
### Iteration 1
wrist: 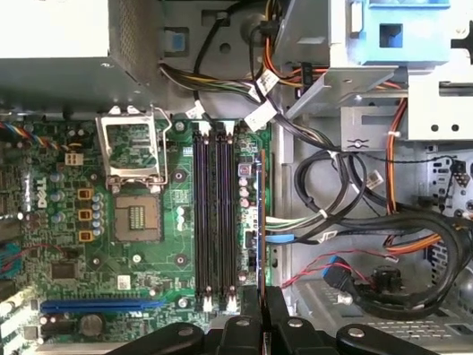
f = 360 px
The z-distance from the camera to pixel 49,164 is 310 millimetres.
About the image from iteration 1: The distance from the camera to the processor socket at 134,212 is 312 millimetres.

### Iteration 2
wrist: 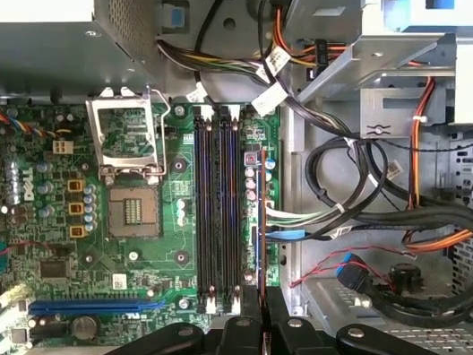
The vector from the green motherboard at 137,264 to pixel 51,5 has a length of 205 millimetres.
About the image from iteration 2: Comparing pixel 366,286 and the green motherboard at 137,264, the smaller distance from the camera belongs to pixel 366,286.
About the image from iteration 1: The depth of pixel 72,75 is 201 millimetres.

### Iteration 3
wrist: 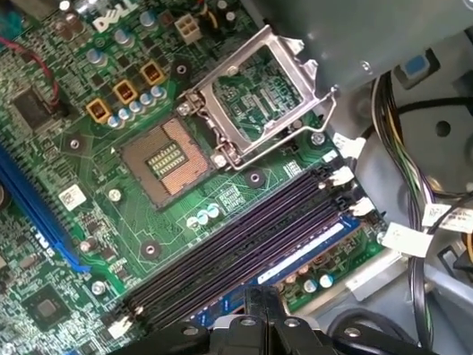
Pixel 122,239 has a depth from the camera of 208 millimetres.
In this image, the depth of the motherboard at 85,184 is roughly 206 millimetres.

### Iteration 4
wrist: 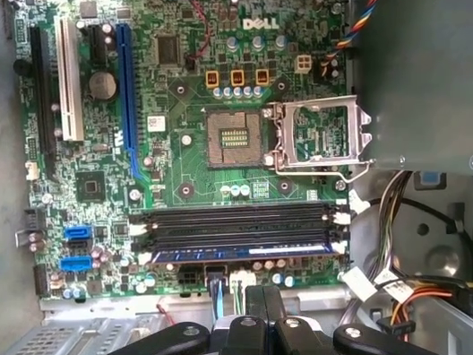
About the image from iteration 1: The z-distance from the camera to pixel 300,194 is 314 millimetres.
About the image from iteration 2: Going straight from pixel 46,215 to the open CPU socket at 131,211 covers 66 millimetres.
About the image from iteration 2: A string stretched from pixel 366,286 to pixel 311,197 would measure 87 millimetres.
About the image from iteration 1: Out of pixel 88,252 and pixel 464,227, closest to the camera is pixel 464,227.
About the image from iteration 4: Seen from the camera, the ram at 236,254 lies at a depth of 252 millimetres.
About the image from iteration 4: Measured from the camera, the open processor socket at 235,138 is 268 millimetres away.
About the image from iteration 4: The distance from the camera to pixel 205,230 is 267 millimetres.
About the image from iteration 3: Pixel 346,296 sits 224 millimetres from the camera.
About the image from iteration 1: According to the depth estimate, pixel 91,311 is 307 millimetres from the camera.
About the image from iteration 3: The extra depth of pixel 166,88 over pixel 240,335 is 101 millimetres.
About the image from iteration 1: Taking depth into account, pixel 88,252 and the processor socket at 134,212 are 55 millimetres apart.
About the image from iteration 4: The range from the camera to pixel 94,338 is 251 millimetres.
